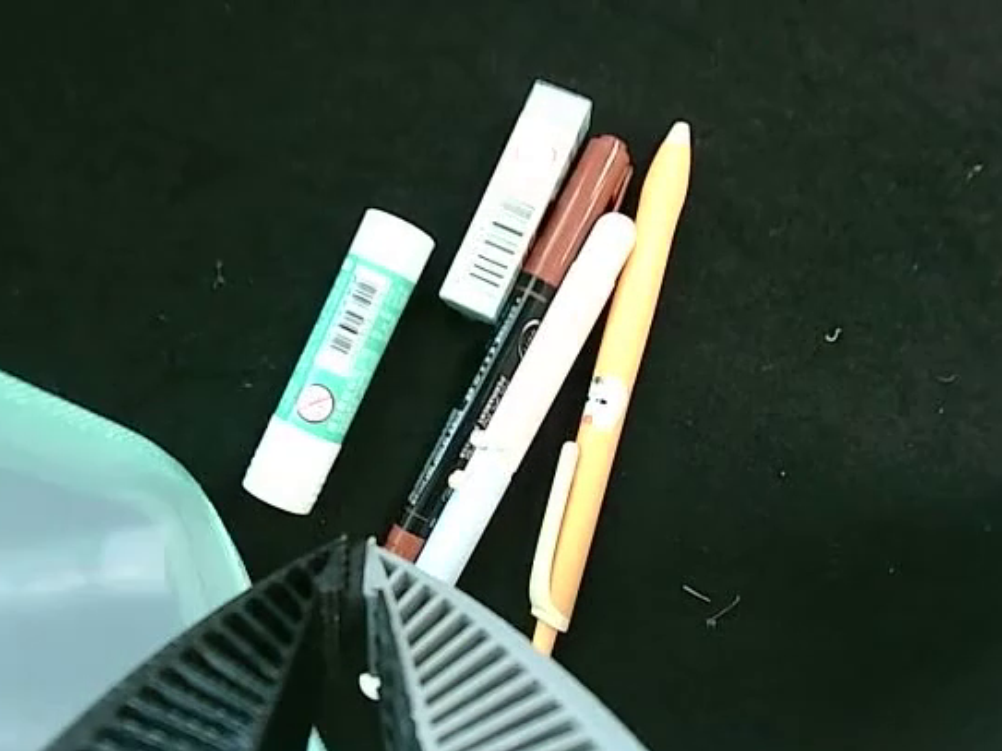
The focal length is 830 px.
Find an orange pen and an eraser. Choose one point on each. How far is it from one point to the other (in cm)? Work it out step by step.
Orange pen: at (626, 351), depth ≈ 22.1 cm
Eraser: at (517, 200), depth ≈ 22.5 cm
Gap across the image ≈ 5.0 cm
Depth gap = 22.5 − 22.1 = 0.4 cm
Distance = √(gap across the image² + depth gap²) = √(5.0² + 0.4²) = 5.0 cm
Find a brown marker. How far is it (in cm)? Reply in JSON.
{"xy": [524, 312], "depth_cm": 22.5}
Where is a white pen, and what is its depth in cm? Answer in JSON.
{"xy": [552, 351], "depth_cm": 22.3}
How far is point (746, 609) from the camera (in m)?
0.225
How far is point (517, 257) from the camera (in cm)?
22.5
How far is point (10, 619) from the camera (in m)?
0.246
